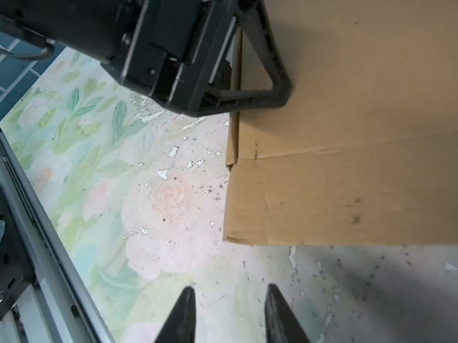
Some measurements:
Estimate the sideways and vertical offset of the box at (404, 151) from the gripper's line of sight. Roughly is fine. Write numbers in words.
nine centimetres right; four centimetres up

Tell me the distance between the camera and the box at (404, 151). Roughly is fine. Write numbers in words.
twelve centimetres

